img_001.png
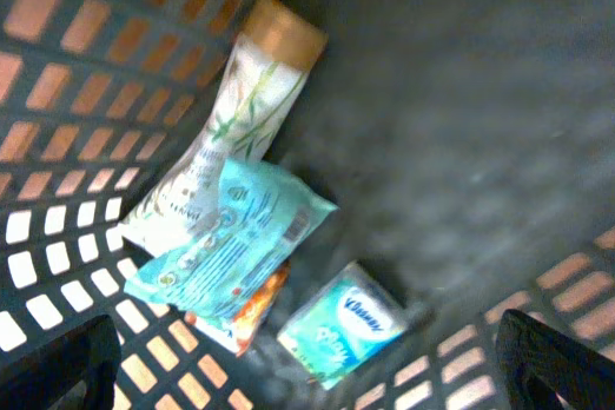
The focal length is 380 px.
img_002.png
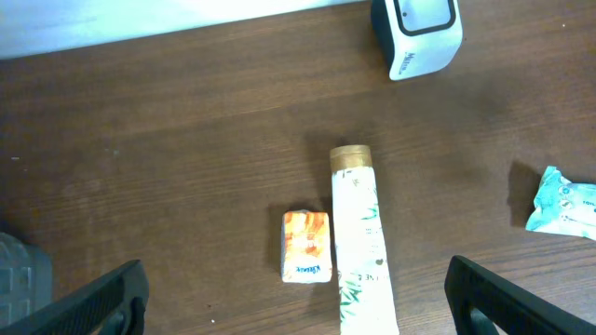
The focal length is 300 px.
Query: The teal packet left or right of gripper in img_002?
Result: right
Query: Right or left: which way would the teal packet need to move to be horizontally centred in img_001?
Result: right
